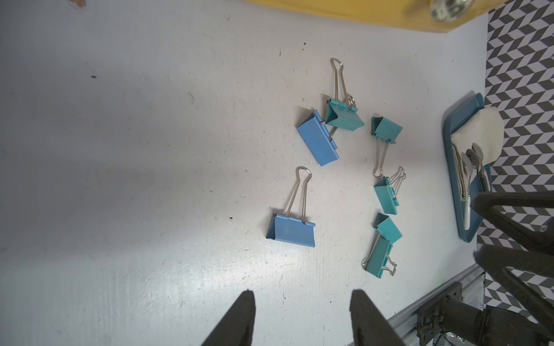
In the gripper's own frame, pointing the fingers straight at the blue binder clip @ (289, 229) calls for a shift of 3 millimetres left and 42 millimetres down.
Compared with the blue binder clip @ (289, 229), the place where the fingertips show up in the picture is lower.
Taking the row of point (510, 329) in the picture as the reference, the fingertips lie above it.
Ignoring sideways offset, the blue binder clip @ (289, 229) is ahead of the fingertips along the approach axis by 97 millimetres.
